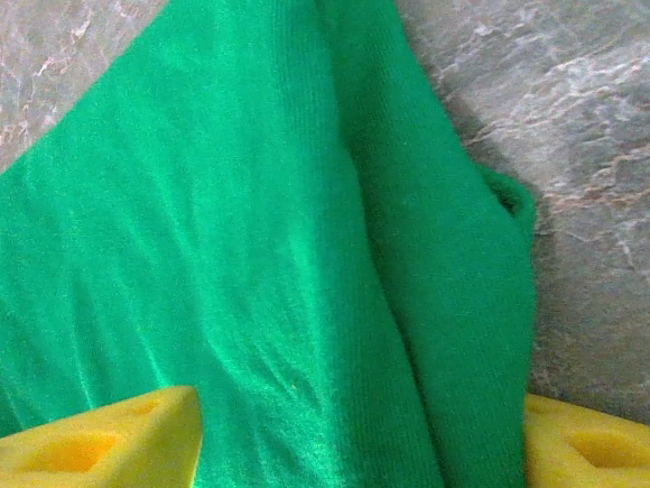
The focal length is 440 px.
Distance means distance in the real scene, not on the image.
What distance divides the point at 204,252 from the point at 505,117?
86mm

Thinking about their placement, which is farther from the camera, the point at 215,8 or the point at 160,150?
the point at 160,150

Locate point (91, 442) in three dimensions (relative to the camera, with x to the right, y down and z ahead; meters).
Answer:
(-0.038, 0.032, 0.072)

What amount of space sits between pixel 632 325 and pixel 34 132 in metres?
0.21

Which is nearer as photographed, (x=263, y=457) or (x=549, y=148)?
(x=549, y=148)

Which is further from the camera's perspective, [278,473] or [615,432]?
[278,473]

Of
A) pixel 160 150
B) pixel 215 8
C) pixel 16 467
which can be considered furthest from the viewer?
pixel 160 150

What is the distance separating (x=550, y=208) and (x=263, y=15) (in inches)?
2.72

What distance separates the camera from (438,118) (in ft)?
0.27

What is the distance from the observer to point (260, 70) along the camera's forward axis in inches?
3.77

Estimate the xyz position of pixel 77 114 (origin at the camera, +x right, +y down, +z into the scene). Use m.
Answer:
(-0.085, -0.045, 0.152)

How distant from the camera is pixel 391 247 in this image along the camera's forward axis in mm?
85

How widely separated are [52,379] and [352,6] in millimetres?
190

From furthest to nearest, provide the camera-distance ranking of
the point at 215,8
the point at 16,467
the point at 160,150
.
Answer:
1. the point at 160,150
2. the point at 215,8
3. the point at 16,467

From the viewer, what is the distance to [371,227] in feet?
0.29

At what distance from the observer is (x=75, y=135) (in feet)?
0.51

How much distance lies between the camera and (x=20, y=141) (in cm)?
18.9

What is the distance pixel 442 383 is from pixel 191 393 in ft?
0.16

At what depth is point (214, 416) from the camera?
12.9 centimetres

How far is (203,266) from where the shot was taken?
12.7cm

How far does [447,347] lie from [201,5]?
0.331 ft

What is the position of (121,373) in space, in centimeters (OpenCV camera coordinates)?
(-7.2, 4.6, 15.7)

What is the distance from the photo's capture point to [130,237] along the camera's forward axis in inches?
5.80
